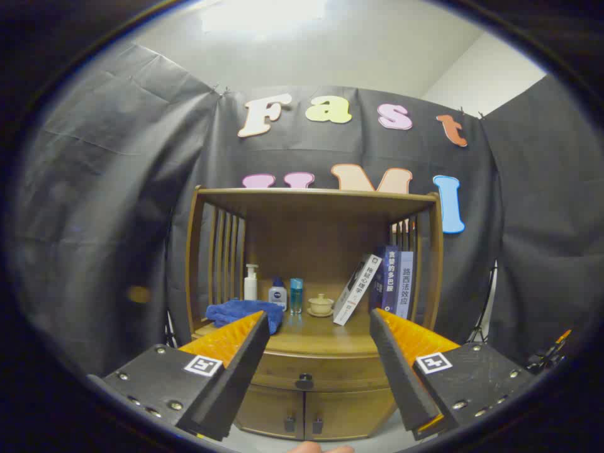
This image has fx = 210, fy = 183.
Prompt: Need the farther of pixel (265, 190) and pixel (179, 341) from the camera.
Response: pixel (179, 341)

Prompt: camera distance: pixel (259, 152) less than pixel (180, 294)?
Response: no

Prompt: Which is nearer to the camera, would you say: pixel (289, 241) or pixel (384, 323)?
Response: pixel (384, 323)

Prompt: Range to pixel (240, 134) in m? A rough figure will do.
Response: 0.92 m

